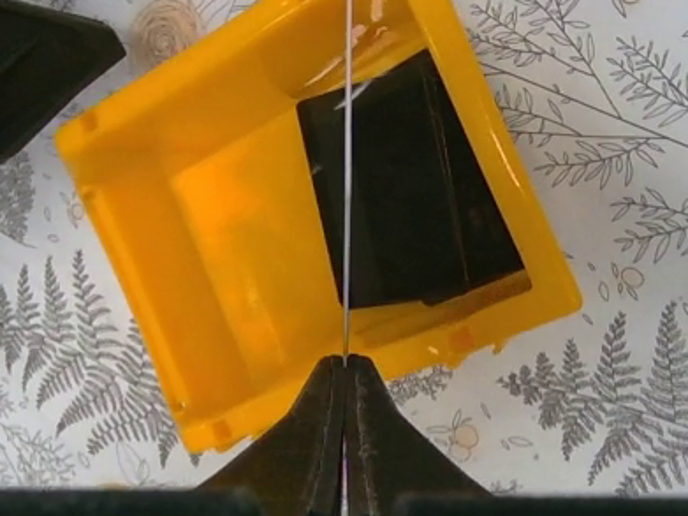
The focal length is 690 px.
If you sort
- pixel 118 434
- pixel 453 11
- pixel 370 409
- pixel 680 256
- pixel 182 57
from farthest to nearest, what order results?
pixel 118 434 → pixel 680 256 → pixel 182 57 → pixel 453 11 → pixel 370 409

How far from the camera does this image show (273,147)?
29.4cm

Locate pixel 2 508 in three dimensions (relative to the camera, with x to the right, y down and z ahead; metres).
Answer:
(-0.017, 0.012, 0.034)

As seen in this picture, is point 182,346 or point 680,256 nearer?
point 680,256

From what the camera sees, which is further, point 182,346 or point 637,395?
point 182,346

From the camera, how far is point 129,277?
0.278 m

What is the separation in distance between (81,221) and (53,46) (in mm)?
106

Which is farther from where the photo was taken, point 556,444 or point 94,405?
point 94,405

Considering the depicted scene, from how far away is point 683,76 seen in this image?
23.6 cm

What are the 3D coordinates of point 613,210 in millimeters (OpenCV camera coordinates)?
(98, -17, 249)

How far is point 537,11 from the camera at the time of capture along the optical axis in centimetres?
25.1

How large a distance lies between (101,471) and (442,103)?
253 mm

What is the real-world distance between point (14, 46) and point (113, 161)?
0.165ft

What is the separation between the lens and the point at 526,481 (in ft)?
0.895

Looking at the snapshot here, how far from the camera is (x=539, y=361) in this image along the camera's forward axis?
266mm

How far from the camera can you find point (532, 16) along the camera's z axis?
0.252m

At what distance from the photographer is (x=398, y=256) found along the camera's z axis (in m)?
0.271

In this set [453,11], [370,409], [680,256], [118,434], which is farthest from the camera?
[118,434]

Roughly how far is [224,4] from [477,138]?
0.520 ft

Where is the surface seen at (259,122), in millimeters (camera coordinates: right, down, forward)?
(-35, -56, 287)

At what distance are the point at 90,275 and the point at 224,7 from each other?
0.144m

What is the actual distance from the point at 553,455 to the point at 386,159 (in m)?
0.133

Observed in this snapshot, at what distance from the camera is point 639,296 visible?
0.249m
